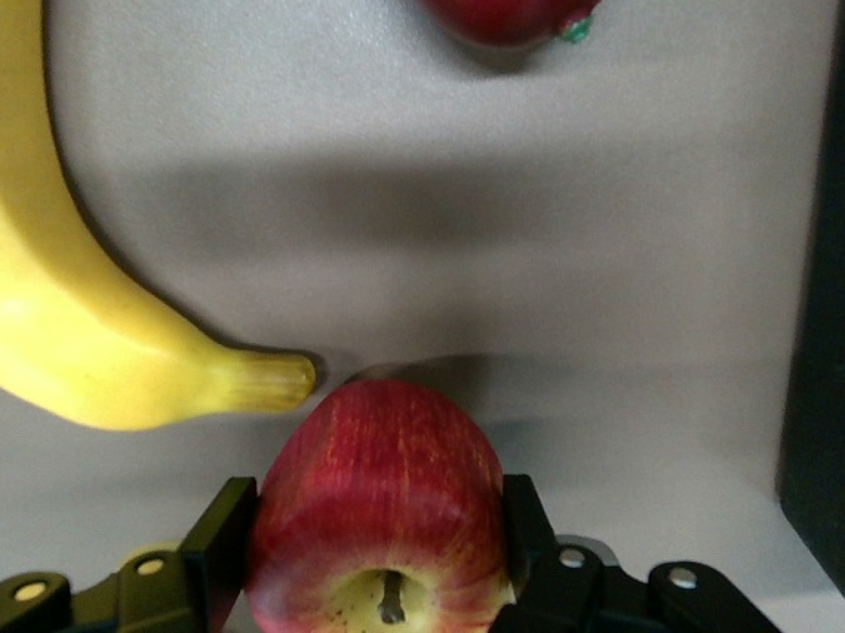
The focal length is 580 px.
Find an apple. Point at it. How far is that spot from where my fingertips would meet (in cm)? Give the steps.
Where the fingertips would meet: at (380, 500), depth ≈ 16.4 cm
Apple: at (377, 529), depth ≈ 12.5 cm
Forward = object depth - fingertip depth = 12.5 - 16.4 = -3.9 cm
Right of the fingertips ≈ 0.2 cm
Down from the fingertips ≈ -0.8 cm
Distance = √(forward² + right² + down²) = √((-3.9)² + 0.2² + (-0.8)²) = 4.0 cm
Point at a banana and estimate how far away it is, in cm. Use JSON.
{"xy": [42, 313], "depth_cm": 13.6}
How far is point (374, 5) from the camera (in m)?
0.146
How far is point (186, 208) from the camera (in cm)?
16.1
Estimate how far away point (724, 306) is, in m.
0.178
